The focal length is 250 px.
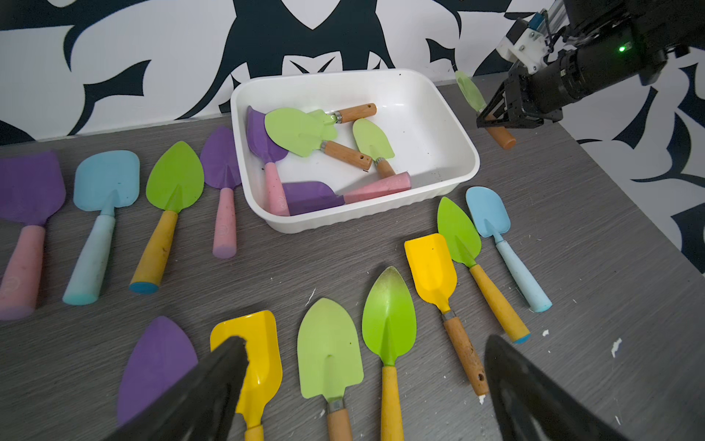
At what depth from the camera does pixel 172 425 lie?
61mm

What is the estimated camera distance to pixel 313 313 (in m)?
0.308

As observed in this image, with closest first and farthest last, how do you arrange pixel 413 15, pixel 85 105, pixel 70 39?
pixel 70 39
pixel 85 105
pixel 413 15

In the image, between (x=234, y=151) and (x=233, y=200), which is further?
(x=234, y=151)

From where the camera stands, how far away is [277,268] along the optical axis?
0.330 m

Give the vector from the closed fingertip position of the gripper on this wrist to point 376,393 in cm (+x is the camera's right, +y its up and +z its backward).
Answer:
(1.9, -14.6, -19.0)

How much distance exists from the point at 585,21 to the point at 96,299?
61.2 centimetres

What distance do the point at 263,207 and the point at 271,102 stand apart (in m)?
0.191

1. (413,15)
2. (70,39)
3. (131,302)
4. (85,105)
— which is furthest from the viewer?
(413,15)

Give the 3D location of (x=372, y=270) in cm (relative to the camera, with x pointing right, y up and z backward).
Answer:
(1.8, -7.8, -35.1)

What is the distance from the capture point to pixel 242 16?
1.217ft

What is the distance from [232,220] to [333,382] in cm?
22.6

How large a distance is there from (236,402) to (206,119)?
45.5 centimetres

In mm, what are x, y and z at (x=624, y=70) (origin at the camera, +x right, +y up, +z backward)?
(288, 145, -267)

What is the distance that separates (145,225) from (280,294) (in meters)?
0.202

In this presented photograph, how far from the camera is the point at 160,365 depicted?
25.6 centimetres

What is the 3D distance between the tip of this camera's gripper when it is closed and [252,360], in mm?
230

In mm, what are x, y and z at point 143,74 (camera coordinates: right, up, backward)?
(-329, 195, -373)

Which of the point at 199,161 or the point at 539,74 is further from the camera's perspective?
the point at 199,161

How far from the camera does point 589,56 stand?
280 millimetres

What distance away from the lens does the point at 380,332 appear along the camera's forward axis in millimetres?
313

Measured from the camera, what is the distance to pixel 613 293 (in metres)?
0.405

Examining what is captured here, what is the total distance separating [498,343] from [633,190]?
770 millimetres

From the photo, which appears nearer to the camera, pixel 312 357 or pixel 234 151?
pixel 312 357

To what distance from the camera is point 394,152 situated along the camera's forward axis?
459 millimetres

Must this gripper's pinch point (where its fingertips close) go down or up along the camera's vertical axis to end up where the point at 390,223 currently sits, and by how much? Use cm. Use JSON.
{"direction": "up", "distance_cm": 3.3}

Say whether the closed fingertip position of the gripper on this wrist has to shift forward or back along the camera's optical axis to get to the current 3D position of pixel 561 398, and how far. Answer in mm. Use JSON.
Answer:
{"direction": "back", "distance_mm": 31}
